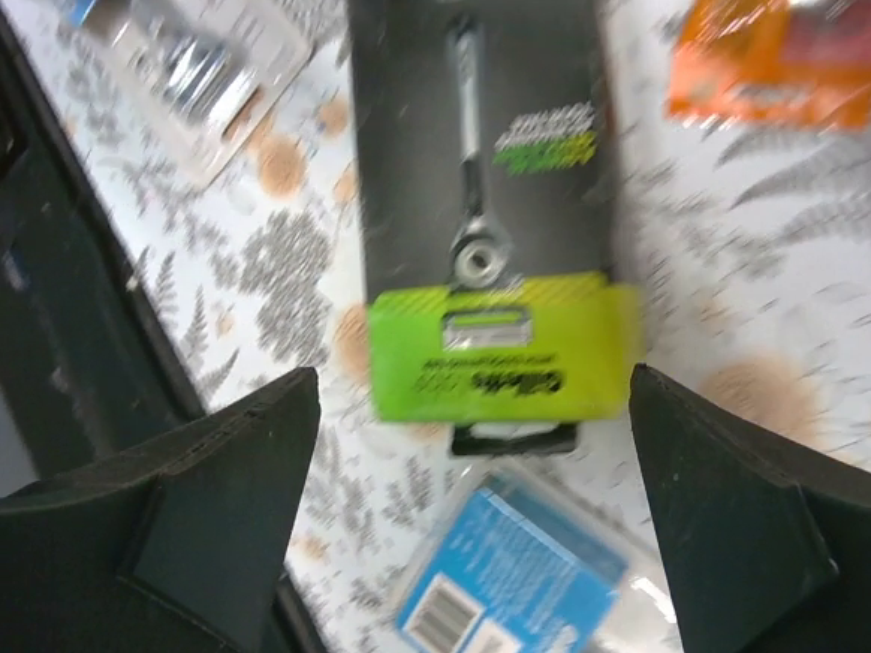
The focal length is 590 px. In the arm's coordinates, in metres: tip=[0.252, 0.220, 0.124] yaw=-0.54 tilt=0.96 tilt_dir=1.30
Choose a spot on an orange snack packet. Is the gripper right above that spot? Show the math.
Orange snack packet: at (786, 36)
Going straight down, the gripper lands at: (535, 367)
Gap right in the image ~ 0.086 m
Gap up in the image ~ 0.123 m
Image right, in the arm's axes = (cos(yaw), sin(yaw)) = (cos(-0.54), sin(-0.54)) = (0.858, -0.514)
Image up, in the arm's axes = (-sin(yaw), cos(yaw)) = (0.514, 0.858)
Move = gap right * image right + gap up * image up = 0.086 * (0.858, -0.514) + 0.123 * (0.514, 0.858) = (0.137, 0.061) m
Goal = tip + move = (0.252, 0.220) + (0.137, 0.061) = (0.389, 0.281) m
Length of the move = sqrt(0.137**2 + 0.061**2) = 0.150 m
Lined up (within 0.02 m)? 0.150 >= 0.02, so no
